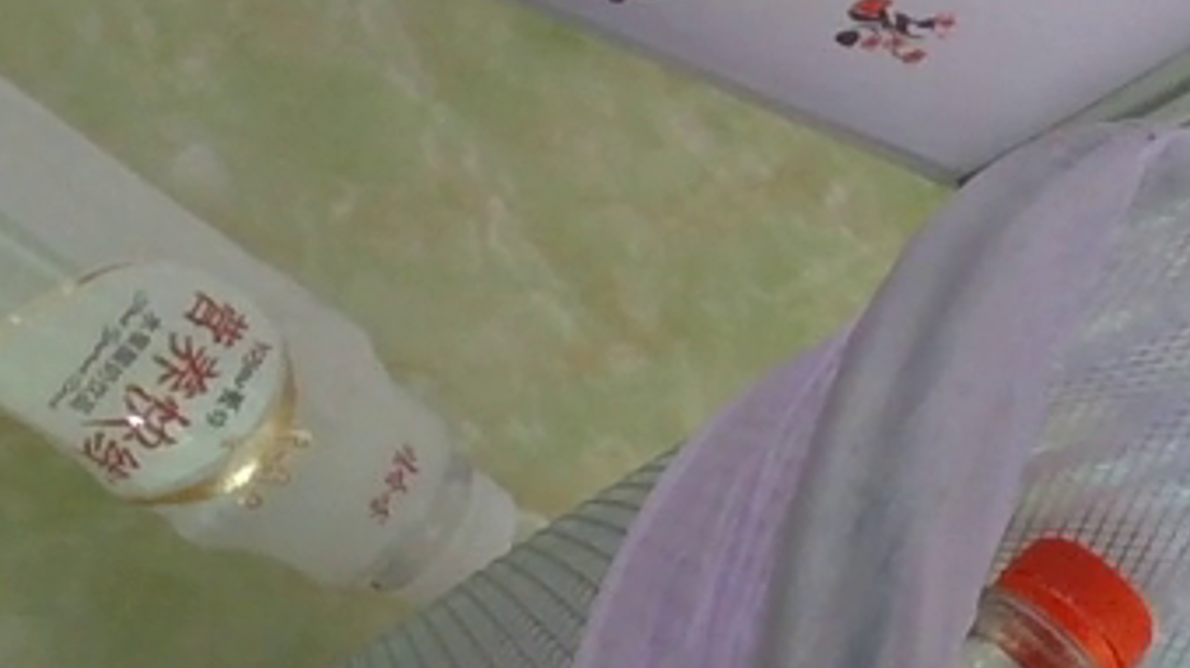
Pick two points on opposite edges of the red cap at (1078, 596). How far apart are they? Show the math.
Physical size ≈ 3.0 cm
Endpoints: (1022, 549), (1145, 653)
Size in the image = √((1145 − 1022)² + (653 − 549)²) = 161 px
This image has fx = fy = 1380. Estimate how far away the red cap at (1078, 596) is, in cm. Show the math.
Depth = focal length × physical size / size in the image = 1380 × 3.0 / 161 = 25.7 cm
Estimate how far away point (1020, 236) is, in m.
0.128
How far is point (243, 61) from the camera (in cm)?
43.8
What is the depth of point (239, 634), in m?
0.359
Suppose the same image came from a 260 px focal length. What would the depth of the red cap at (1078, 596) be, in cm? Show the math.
Depth = focal length × physical size / size in the image = 260 × 3.0 / 161 = 4.8 cm
